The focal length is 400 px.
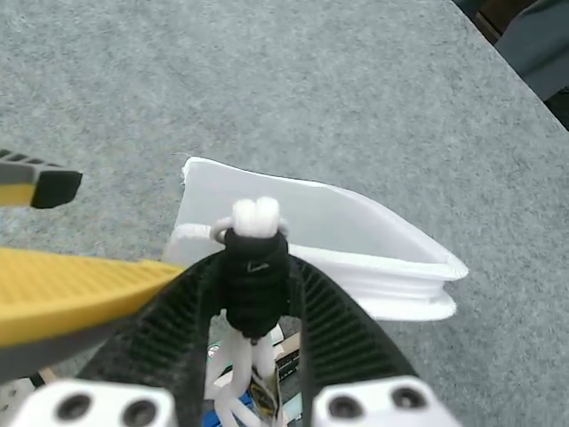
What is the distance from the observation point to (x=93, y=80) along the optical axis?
34.7cm

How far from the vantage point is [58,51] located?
0.35 m

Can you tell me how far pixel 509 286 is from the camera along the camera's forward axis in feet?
1.15

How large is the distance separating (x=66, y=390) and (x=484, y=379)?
0.34 metres

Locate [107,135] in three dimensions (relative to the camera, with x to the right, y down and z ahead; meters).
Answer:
(-0.143, -0.061, 0.336)

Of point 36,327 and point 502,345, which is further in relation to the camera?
point 502,345

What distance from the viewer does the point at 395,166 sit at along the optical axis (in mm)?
365

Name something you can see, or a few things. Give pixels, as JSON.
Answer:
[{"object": "pouch", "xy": [338, 231]}]

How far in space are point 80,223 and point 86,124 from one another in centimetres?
8.4

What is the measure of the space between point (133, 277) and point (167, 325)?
0.056 feet

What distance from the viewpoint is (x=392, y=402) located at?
0.08 m

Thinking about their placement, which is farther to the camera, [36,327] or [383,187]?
[383,187]

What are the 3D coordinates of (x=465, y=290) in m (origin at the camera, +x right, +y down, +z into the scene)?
(0.157, 0.069, 0.343)

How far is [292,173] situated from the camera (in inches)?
13.75

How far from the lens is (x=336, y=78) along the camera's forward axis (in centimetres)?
38.1

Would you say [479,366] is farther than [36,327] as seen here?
Yes

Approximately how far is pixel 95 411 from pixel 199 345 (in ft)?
0.09

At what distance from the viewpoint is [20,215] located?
0.31m
